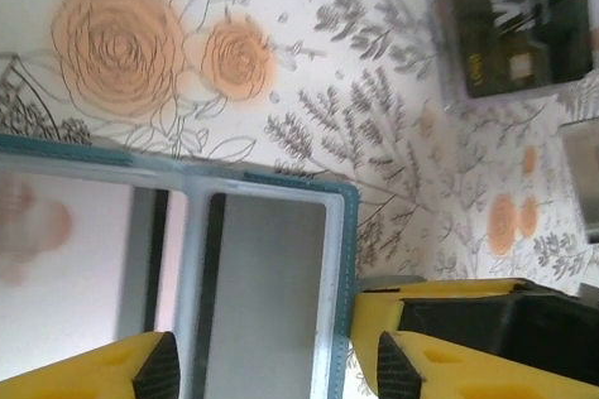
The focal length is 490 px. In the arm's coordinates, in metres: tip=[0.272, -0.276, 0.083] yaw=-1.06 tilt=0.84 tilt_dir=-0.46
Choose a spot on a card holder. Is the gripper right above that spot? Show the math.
Card holder: at (27, 253)
Where the gripper would land: (129, 294)
Error right in the image ≈ -0.026 m
Error up in the image ≈ 0.015 m
Image right, in the arm's axes = (cos(yaw), sin(yaw)) = (cos(-1.06), sin(-1.06)) = (0.489, -0.872)
Image up, in the arm's axes = (-sin(yaw), cos(yaw)) = (0.872, 0.489)
Move = error right × image right + error up × image up = -0.026 × (0.489, -0.872) + 0.015 × (0.872, 0.489) = (0.000, 0.030) m
Goal = tip + move = (0.272, -0.276) + (0.000, 0.030) = (0.272, -0.246) m
Length of the move = √(0.000² + 0.030²) = 0.030 m
Lined up (within 0.02 m)? 0.030 ≥ 0.02, so no
